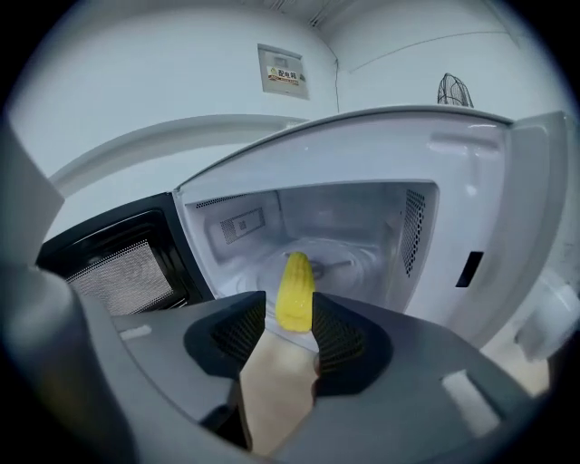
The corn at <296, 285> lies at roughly 16.4 cm from the camera.
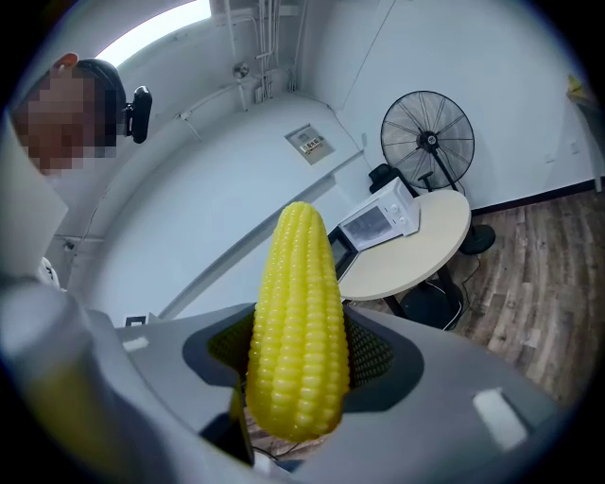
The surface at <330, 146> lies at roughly 177.0 cm from the camera.
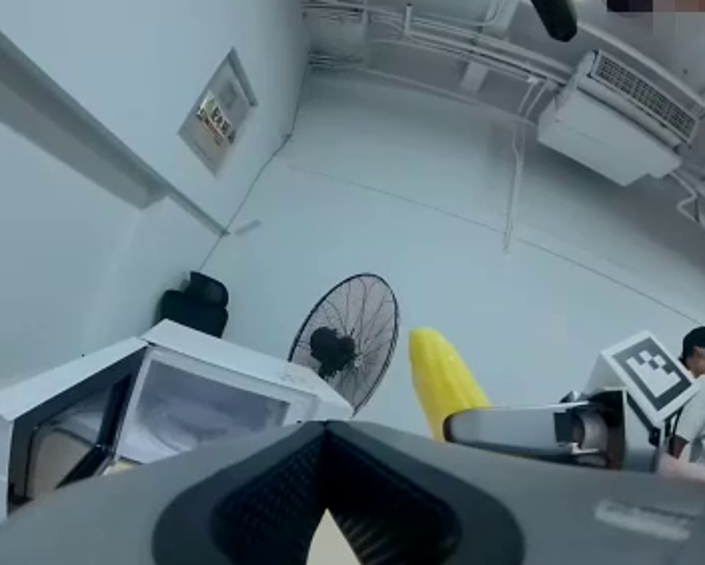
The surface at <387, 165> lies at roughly 212.1 cm from the camera.
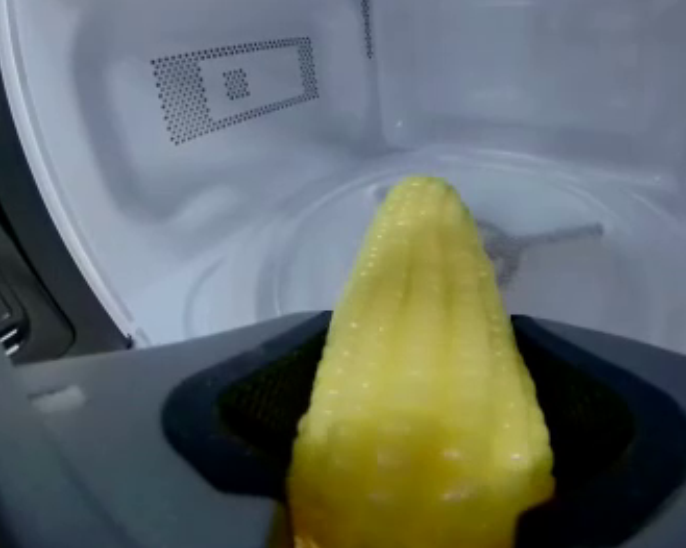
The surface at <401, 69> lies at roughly 26.4 cm from the camera.
